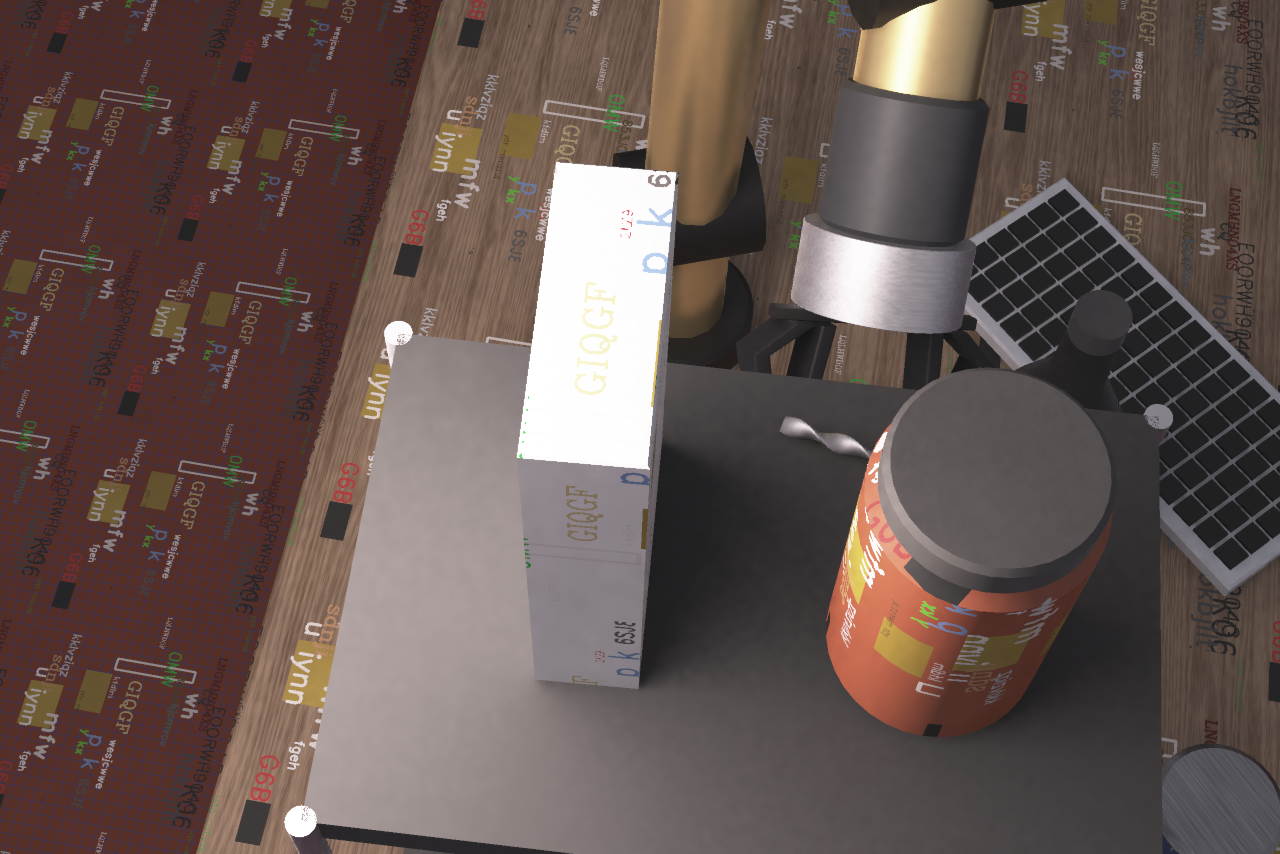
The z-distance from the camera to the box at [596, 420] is 0.52 m.
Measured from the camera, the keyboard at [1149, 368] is 1.33 m away.
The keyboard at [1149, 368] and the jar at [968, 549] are 0.83 m apart.
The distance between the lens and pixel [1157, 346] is 1.34 m.
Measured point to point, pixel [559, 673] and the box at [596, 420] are 0.16 m apart.
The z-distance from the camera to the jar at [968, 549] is 0.54 m.
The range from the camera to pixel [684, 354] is 1.31 m.
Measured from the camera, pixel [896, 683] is 0.62 m away.
